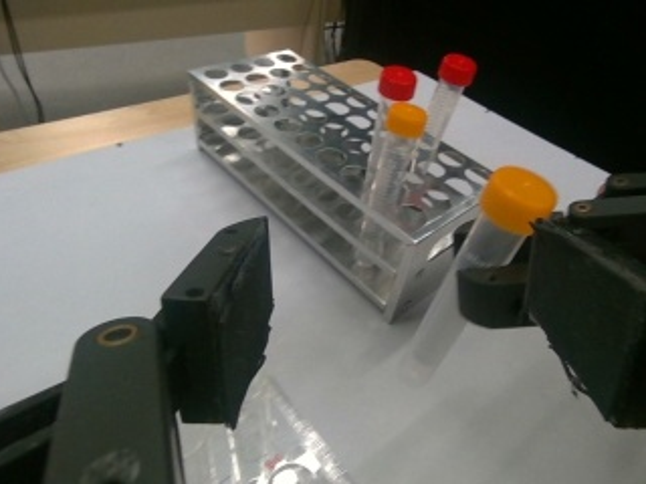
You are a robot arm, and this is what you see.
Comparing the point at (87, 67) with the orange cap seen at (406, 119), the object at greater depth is the point at (87, 67).
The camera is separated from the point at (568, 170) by 17.6 inches.
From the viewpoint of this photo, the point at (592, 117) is 38.6 inches away.
